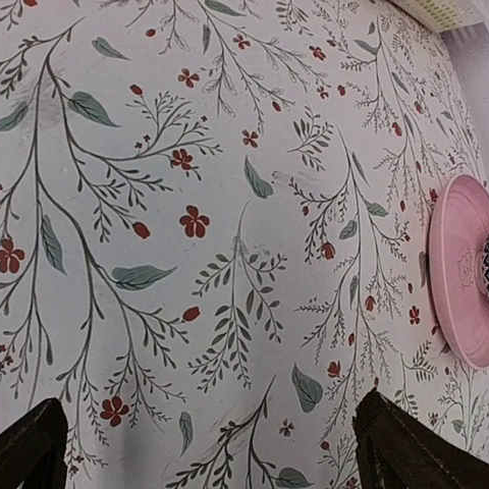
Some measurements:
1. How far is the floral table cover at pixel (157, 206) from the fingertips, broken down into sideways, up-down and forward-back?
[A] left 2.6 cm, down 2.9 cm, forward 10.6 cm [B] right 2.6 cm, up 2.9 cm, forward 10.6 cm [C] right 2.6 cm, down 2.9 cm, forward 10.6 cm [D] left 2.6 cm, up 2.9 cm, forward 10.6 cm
[D]
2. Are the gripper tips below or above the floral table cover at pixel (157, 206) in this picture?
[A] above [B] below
[B]
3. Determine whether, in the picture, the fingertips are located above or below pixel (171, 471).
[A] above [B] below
[A]
